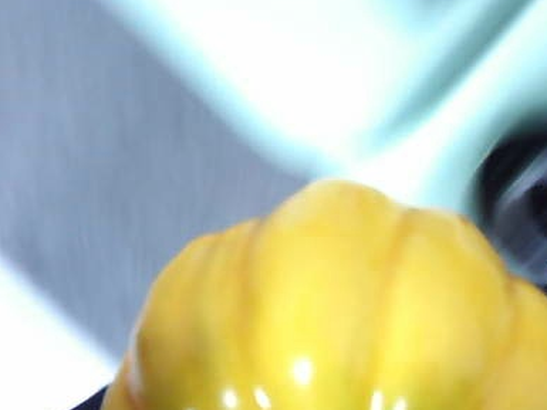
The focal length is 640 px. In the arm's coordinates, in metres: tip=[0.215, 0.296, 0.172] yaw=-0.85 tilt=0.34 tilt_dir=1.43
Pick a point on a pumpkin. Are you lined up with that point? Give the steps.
Pumpkin: pixel (354, 395)
Where the gripper would land: (356, 388)
Gap right in the image ≈ 0.009 m
Gap up in the image ≈ 0.016 m
Image right, in the arm's axes = (cos(yaw), sin(yaw)) = (cos(-0.85), sin(-0.85)) = (0.660, -0.751)
Image up, in the arm's axes = (-sin(yaw), cos(yaw)) = (0.751, 0.660)
Move = gap right × image right + gap up × image up = 0.009 × (0.660, -0.751) + 0.016 × (0.751, 0.660) = (0.018, 0.004) m
New position = tip + move = (0.215, 0.296) + (0.018, 0.004) = (0.233, 0.300) m
Distance to move = √(0.018² + 0.004²) = 0.018 m
Lined up (within 0.02 m)? 0.018 < 0.02, so yes
